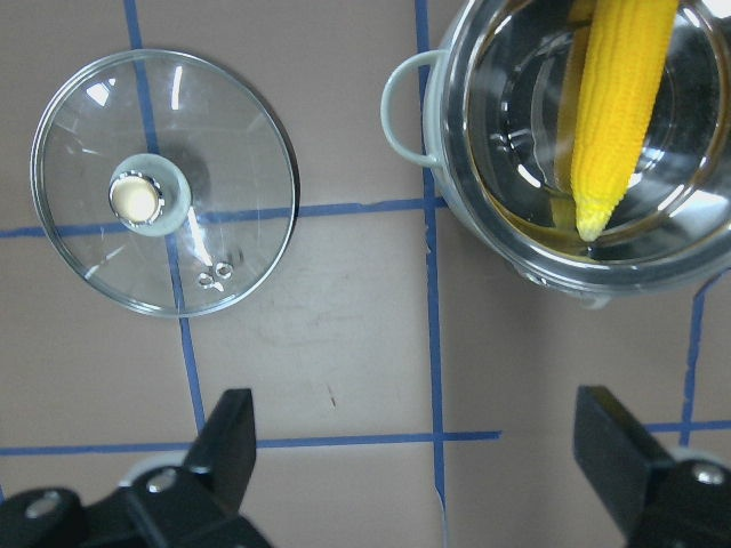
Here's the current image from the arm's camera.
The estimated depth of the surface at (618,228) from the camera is 407 mm.
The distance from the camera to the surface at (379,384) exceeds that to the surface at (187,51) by 67 mm.
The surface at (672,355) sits 492 mm from the camera.
